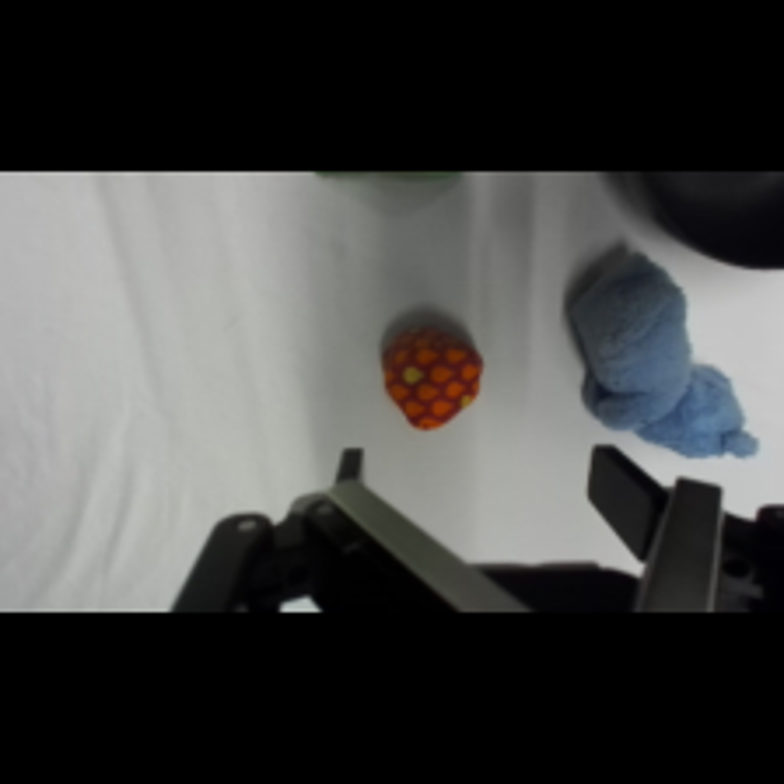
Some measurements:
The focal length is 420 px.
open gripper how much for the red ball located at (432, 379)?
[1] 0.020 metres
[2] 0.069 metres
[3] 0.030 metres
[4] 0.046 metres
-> [2]
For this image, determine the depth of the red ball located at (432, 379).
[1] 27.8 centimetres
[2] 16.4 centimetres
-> [1]
